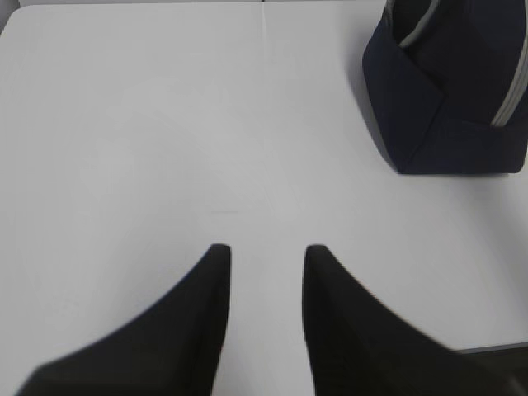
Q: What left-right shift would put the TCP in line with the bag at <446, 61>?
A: right by 0.17 m
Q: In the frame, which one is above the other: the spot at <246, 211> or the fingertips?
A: the spot at <246, 211>
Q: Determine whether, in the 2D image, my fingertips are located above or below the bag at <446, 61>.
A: below
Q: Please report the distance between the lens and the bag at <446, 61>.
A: 0.38 m
